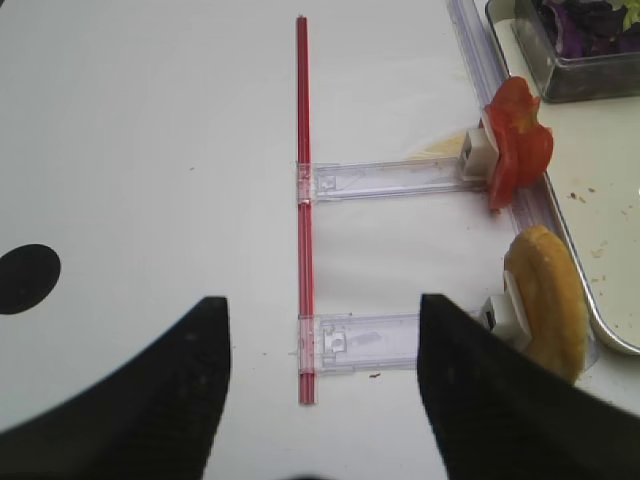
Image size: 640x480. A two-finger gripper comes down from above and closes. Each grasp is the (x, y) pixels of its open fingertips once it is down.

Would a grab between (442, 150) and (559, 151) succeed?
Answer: Yes

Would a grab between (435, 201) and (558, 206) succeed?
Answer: No

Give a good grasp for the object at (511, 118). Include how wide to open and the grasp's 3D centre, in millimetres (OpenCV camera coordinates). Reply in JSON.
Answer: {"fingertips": [[453, 139], [555, 162]], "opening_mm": 76, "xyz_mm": [141, -51, 380]}

